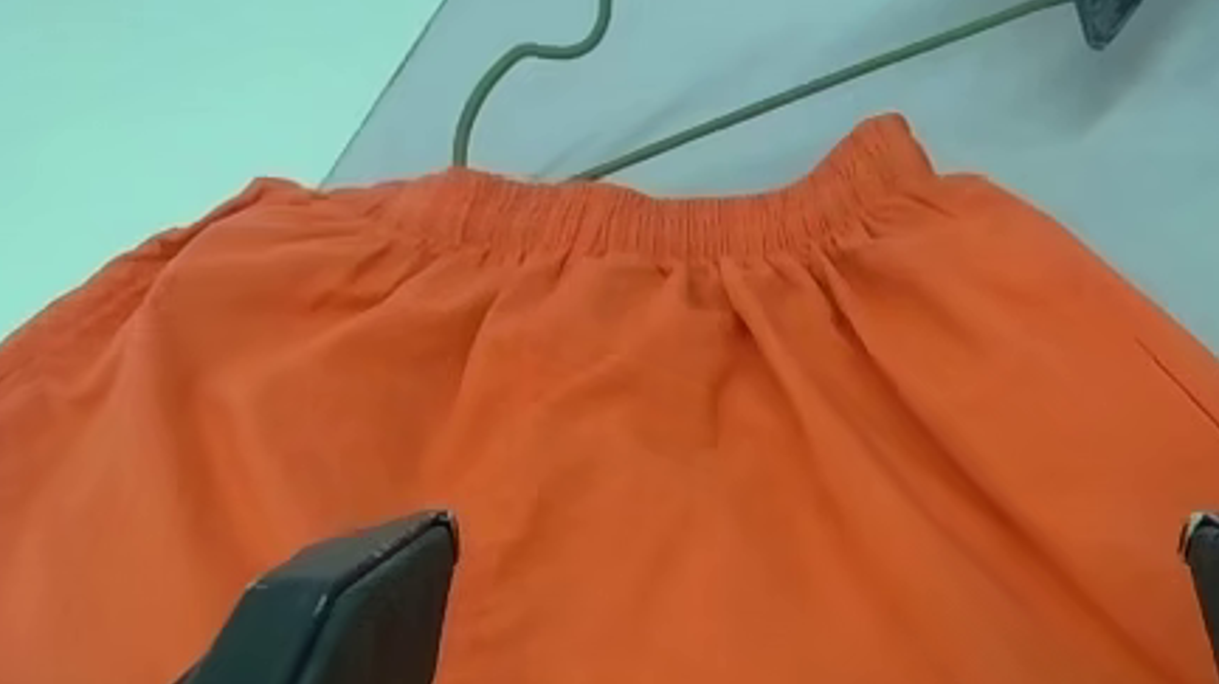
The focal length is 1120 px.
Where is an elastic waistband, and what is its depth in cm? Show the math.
Location: (876, 167)
Edges: (421, 234), (932, 171)
Apparent size = sqrt((932 - 421)^2 + (234 - 171)^2) = 515 px
True size: about 17.2 cm
Depth = focal length * true size / apparent size = 1120 * 17.2 / 515 = 37.4 cm
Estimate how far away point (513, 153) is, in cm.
45.1
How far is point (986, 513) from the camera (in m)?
0.280
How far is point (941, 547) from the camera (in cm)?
28.0
